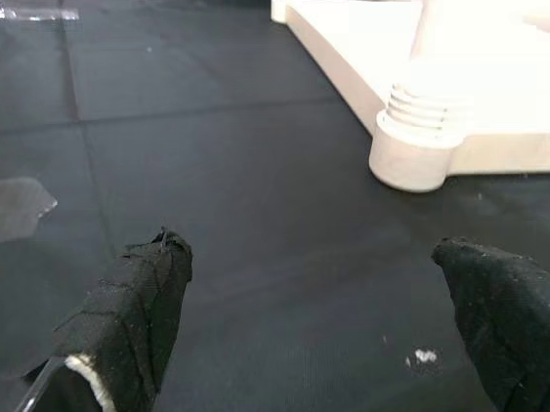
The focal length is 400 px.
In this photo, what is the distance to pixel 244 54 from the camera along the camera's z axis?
47.7cm

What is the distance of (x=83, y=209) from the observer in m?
0.230

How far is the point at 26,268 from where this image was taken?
192 millimetres

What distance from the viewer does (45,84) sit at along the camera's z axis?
370 mm

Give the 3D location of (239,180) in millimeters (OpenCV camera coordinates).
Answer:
(-24, -17, 263)

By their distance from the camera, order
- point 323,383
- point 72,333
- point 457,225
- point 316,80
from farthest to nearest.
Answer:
1. point 316,80
2. point 457,225
3. point 323,383
4. point 72,333

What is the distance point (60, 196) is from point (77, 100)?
146mm

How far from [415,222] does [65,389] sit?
214 millimetres

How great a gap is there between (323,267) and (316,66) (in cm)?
32.1

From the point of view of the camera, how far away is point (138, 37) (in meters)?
0.503

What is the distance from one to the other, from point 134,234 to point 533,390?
193 mm

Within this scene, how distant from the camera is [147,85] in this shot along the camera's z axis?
38.3 cm

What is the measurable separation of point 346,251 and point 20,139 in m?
0.249

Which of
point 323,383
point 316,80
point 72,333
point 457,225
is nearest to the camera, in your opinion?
point 72,333

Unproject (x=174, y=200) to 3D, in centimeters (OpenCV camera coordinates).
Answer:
(-6.1, -0.3, 24.2)

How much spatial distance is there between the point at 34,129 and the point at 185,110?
0.115 m

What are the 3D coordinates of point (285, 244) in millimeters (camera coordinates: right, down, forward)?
(6, 21, 216)

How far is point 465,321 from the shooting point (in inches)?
3.52

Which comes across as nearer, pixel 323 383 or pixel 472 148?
pixel 323 383

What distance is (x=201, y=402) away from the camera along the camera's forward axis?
147mm

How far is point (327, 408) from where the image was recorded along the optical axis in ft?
0.480

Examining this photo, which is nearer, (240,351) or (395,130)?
(240,351)

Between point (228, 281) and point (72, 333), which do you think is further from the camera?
point (228, 281)
